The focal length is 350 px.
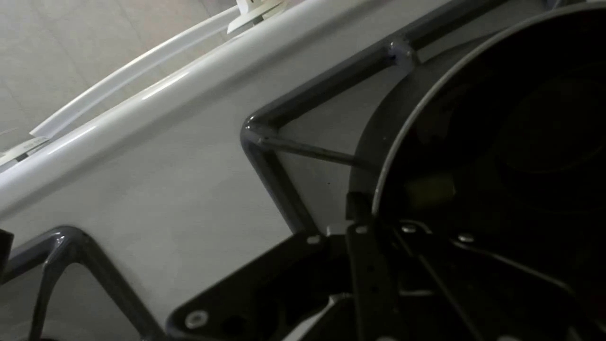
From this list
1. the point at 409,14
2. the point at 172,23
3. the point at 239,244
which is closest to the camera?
the point at 409,14

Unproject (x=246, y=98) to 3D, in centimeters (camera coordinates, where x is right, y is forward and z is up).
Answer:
(-4.3, 25.3, 5.4)

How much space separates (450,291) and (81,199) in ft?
0.890

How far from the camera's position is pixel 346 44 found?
24.8cm

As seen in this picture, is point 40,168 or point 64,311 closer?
point 40,168

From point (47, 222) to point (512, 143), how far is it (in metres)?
0.339

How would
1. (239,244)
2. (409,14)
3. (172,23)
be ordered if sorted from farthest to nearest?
(172,23) > (239,244) > (409,14)

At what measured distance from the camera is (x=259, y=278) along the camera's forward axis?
101 mm

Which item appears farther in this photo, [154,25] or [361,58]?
[154,25]

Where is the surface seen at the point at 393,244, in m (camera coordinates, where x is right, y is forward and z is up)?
(0.032, 0.125, -0.026)

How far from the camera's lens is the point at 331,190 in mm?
277

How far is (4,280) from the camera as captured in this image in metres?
0.274

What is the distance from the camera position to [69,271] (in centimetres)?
28.7

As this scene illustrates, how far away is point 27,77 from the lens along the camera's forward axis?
112.2 cm

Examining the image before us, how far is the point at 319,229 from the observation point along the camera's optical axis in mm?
284

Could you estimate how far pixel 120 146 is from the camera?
9.97 inches

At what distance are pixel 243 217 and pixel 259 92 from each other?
0.098 m

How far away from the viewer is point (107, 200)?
0.265m

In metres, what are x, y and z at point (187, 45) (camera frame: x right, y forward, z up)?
(-0.122, 0.359, 0.132)

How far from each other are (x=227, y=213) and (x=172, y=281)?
0.076 m

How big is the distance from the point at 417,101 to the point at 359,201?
0.049 m

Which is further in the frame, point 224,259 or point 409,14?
point 224,259

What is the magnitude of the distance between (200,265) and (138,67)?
0.769 feet
